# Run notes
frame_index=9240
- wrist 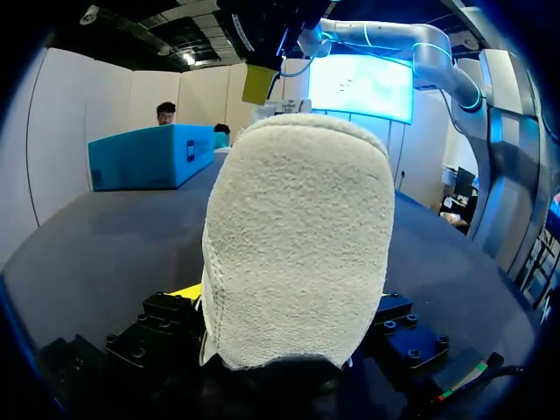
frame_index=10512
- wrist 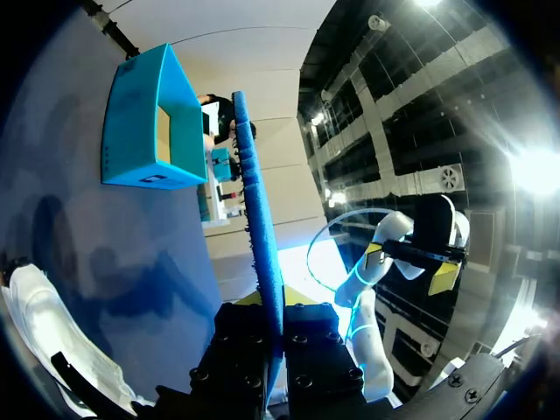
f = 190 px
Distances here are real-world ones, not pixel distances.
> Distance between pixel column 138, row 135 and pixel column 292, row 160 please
94.4 in
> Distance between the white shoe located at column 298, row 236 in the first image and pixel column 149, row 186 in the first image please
16.8 in
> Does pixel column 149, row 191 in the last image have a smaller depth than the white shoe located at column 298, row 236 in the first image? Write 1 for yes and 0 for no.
0
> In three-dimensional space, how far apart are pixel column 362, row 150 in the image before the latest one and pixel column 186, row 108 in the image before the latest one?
115.1 in
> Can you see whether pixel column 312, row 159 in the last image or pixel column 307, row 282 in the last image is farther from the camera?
pixel column 312, row 159 in the last image
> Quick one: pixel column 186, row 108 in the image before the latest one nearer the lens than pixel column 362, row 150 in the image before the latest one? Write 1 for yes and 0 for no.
0
